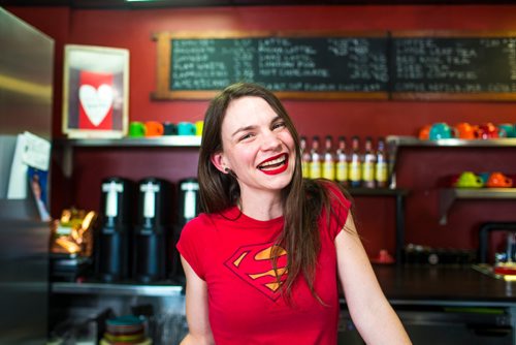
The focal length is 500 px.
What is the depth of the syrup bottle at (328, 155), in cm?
299.3
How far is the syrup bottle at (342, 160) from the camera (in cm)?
299.2
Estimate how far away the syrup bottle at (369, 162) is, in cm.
298.8
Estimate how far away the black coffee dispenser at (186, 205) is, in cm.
263.3
